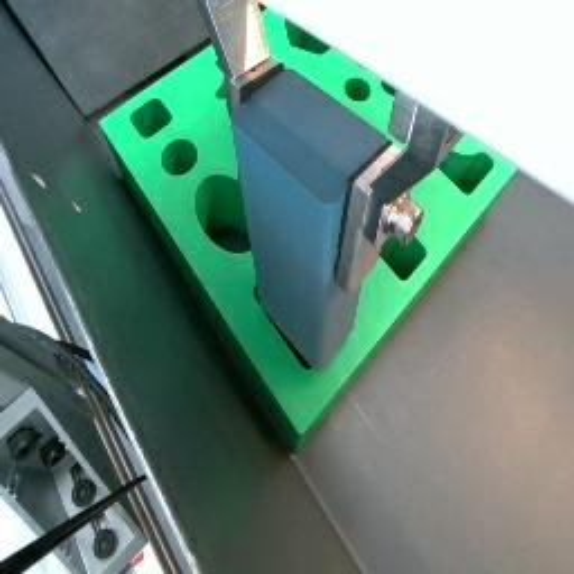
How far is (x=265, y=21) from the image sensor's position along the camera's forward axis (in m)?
0.314

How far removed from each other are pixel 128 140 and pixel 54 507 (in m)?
0.187

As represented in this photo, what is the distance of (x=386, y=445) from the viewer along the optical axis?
0.773 feet

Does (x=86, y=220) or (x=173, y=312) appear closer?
(x=86, y=220)

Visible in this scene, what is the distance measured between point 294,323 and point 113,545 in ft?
0.455

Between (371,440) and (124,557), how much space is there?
0.524ft

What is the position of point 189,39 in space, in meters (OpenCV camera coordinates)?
(-0.095, -0.197, 0.364)

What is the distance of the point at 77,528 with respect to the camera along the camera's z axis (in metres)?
0.132

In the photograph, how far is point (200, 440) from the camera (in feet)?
0.387

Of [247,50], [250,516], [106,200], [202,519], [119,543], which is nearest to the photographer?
[202,519]

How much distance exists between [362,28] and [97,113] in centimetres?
33.8

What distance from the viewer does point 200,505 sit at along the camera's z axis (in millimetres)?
90

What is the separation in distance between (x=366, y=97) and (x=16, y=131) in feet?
0.814

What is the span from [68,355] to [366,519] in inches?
8.04

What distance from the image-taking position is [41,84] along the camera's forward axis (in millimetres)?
256

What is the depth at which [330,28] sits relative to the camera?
8.0 cm

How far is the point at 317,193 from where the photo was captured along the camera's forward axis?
0.385ft

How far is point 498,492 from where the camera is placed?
226 millimetres

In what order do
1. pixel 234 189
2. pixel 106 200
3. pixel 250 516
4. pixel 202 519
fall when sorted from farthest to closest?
pixel 234 189, pixel 106 200, pixel 250 516, pixel 202 519

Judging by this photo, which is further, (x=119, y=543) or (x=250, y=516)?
(x=119, y=543)

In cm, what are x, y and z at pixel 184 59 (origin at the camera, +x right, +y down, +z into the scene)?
(-10.1, -18.2, 36.8)

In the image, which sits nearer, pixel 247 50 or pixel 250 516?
pixel 250 516

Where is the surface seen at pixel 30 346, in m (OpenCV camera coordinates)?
(-0.139, 0.024, 0.194)
